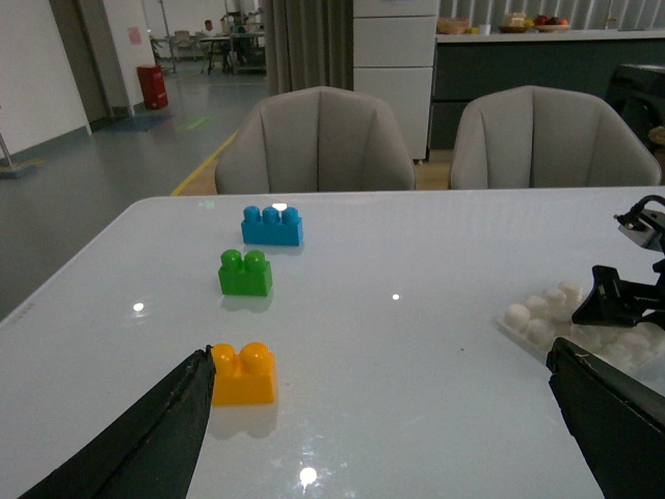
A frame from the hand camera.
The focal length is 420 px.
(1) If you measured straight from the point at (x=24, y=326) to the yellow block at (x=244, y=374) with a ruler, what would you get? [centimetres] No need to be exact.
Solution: Close to 35 centimetres.
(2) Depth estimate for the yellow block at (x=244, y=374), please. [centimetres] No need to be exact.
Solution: 38 centimetres or so.
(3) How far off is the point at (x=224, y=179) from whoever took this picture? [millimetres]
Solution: Depth: 1001 millimetres.
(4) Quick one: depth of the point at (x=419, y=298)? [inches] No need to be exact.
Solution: I'd estimate 22 inches.
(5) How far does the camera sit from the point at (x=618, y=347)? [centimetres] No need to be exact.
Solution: The point at (x=618, y=347) sits about 40 centimetres away.
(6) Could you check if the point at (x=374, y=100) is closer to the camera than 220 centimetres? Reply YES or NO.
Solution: YES
